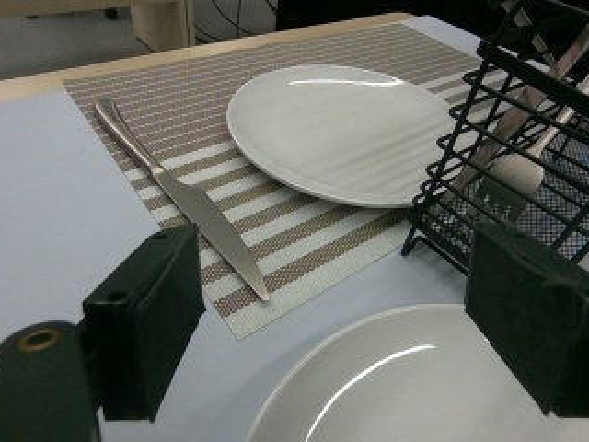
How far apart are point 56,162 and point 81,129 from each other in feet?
0.141

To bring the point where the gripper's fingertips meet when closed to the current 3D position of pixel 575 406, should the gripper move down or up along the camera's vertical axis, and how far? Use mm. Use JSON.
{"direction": "down", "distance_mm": 26}

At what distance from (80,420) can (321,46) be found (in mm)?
489

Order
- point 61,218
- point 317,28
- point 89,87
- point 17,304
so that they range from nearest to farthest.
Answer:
point 17,304, point 61,218, point 89,87, point 317,28

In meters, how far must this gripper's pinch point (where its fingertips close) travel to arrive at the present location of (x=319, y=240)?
0.133

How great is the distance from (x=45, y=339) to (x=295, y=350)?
0.143 metres

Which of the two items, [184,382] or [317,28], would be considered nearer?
[184,382]

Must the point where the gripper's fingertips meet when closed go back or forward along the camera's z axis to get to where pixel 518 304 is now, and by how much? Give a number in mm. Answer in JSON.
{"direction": "back", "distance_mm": 33}

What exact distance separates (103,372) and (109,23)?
8.556 feet

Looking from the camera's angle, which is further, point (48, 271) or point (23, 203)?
point (23, 203)

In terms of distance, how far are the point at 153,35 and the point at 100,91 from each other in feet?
5.922

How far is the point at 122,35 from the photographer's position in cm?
209.6

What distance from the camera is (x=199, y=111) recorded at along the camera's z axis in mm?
343

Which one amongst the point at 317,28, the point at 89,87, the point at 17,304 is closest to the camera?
the point at 17,304

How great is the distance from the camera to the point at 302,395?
0.162m

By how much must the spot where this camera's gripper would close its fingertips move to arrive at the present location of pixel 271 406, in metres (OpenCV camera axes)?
(-0.021, 0.063, 0.038)

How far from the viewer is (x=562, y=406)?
70 mm

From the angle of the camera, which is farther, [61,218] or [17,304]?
[61,218]

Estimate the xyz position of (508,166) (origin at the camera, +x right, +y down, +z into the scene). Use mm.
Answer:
(102, -26, 186)

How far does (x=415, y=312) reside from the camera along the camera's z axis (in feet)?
0.609

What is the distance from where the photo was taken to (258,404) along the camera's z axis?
175 millimetres

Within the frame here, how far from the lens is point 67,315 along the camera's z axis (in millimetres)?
196

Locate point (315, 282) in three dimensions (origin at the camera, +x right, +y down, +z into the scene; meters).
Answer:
(0.012, 0.034, 0.223)

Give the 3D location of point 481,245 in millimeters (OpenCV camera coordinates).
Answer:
(44, 6, 93)

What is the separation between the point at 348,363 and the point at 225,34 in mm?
2298

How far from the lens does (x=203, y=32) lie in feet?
7.121

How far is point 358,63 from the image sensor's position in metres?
0.449
